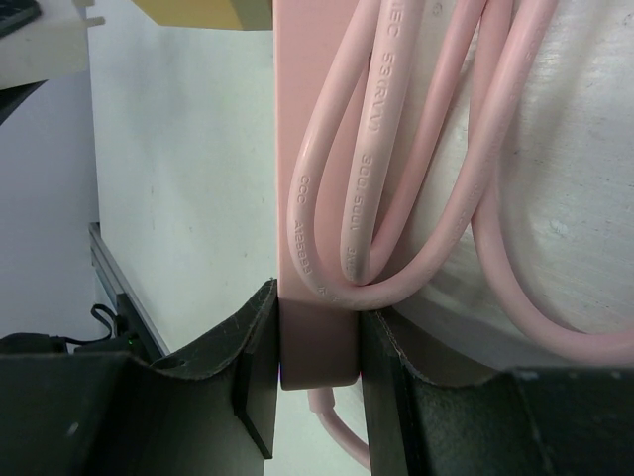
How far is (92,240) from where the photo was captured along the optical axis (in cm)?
60.9

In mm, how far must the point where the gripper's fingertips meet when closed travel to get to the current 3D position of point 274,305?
30

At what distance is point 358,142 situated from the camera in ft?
0.32

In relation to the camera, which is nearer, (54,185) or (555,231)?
(555,231)

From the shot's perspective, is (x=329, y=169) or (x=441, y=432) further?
(x=329, y=169)

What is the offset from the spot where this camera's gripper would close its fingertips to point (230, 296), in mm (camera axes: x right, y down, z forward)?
(-62, 17, 110)

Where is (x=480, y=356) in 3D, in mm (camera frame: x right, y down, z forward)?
(49, 36, 123)

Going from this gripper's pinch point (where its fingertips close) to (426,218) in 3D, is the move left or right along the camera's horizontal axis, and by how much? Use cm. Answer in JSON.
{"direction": "right", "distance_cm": 3.6}

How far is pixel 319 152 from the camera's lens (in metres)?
0.10

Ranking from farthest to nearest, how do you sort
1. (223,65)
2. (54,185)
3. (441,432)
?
(54,185), (223,65), (441,432)

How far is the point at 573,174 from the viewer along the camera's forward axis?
3.82 inches

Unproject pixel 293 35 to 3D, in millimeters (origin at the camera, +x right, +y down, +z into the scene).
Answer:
(-9, -58, 108)

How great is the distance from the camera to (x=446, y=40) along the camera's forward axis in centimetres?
11.3

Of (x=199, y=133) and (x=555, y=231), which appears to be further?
(x=199, y=133)

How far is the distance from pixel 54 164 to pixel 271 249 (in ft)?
1.68

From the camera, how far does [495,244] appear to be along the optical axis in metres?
0.11

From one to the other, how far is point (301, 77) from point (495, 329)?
9.4 centimetres

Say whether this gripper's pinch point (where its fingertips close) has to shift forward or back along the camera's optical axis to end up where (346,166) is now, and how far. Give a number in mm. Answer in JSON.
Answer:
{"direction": "back", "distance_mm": 33}

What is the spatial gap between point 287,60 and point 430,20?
5.0 centimetres

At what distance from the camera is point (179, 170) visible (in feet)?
1.00

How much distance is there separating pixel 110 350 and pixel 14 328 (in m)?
0.34

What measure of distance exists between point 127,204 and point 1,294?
30.8 cm

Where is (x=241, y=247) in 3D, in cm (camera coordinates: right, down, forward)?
(-5.1, 0.2, 23.9)

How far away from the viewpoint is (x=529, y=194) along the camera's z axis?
10.6 cm

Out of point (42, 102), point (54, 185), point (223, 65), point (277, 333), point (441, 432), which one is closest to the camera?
point (441, 432)

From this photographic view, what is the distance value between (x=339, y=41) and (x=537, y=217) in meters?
0.07

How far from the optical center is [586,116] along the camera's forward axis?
0.09m
